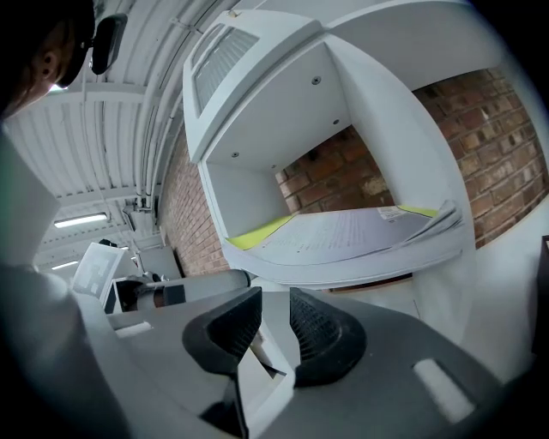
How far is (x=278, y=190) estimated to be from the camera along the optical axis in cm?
37.9

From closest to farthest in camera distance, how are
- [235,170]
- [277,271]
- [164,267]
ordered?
1. [277,271]
2. [235,170]
3. [164,267]

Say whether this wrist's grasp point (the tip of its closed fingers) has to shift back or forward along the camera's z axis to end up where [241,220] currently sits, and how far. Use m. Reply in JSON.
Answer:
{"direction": "forward", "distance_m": 0.133}

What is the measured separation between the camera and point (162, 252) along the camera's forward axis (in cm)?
156.7

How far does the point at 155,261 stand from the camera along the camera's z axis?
144.6 cm

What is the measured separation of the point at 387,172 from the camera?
195 millimetres

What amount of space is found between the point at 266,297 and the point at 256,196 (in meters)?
0.213

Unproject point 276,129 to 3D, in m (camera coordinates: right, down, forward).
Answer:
(0.004, -0.169, 0.209)

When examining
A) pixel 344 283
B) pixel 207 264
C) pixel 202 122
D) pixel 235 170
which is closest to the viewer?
pixel 344 283

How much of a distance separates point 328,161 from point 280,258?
0.361 metres

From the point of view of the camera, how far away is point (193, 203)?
3.311 feet

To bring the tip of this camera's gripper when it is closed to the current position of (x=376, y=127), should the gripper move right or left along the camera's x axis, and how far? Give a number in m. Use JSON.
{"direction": "right", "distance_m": 0.156}

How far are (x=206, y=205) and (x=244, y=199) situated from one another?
0.742 meters

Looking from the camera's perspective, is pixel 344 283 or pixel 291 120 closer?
pixel 344 283

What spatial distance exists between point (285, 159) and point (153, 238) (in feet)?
10.879

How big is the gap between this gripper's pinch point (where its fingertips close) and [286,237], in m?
0.096

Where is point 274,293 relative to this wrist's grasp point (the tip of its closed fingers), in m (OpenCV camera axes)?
(0.006, 0.086, 0.124)

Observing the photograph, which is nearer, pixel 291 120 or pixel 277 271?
pixel 277 271

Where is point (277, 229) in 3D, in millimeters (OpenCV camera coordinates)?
(5, 15, 233)

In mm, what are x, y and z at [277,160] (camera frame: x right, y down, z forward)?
(8, -156, 318)

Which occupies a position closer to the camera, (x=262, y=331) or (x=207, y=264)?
(x=262, y=331)

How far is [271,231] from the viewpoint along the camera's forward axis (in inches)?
8.88

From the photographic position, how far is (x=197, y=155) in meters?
0.218

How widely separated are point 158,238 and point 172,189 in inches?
69.67

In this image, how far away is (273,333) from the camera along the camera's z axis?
7.58 inches

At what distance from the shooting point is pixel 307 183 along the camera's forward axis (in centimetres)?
42.5

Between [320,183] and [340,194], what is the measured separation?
75mm
